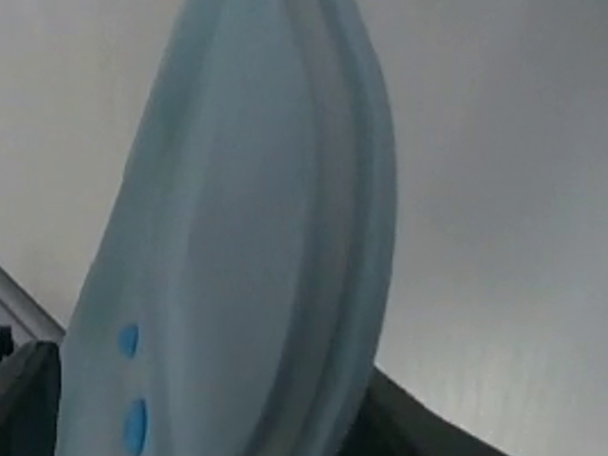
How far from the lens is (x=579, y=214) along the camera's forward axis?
0.23 metres

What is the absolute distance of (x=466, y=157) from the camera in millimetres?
249

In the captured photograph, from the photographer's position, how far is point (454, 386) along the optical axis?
282 mm

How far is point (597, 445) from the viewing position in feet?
0.81

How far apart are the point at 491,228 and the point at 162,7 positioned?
0.523 feet

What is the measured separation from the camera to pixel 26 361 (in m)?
0.13

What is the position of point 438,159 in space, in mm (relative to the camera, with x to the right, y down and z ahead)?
(37, -19, 257)

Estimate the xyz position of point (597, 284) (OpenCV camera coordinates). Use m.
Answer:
(0.072, 0.014, 0.231)

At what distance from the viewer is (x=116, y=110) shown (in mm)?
389

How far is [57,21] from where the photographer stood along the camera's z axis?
0.41 meters

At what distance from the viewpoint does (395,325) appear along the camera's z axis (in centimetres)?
29.5

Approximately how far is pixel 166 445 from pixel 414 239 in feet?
0.47

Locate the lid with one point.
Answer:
(246,212)

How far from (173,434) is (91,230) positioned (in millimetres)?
318

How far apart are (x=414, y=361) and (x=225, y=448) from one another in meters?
0.18
